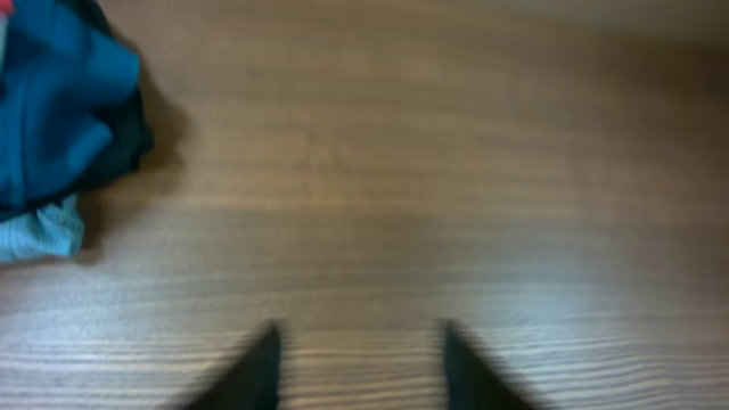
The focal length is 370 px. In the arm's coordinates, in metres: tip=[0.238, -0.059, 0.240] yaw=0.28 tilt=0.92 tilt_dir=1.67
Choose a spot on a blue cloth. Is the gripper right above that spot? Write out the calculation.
Blue cloth: at (70, 70)
Going straight down, the gripper lands at: (295, 367)
Gap right in the image ≈ -0.192 m
Gap up in the image ≈ 0.199 m
Image right, in the arm's axes = (cos(yaw), sin(yaw)) = (cos(0.28), sin(0.28)) = (0.961, 0.276)
Image up, in the arm's axes = (-sin(yaw), cos(yaw)) = (-0.276, 0.961)
Move = gap right * image right + gap up * image up = -0.192 * (0.961, 0.276) + 0.199 * (-0.276, 0.961) = (-0.239, 0.138) m
New position = tip + move = (0.238, -0.059) + (-0.239, 0.138) = (-0.001, 0.079) m
Length of the move = sqrt((-0.239)^2 + 0.138^2) = 0.276 m
Lined up (within 0.02 m)? 0.276 >= 0.02, so no
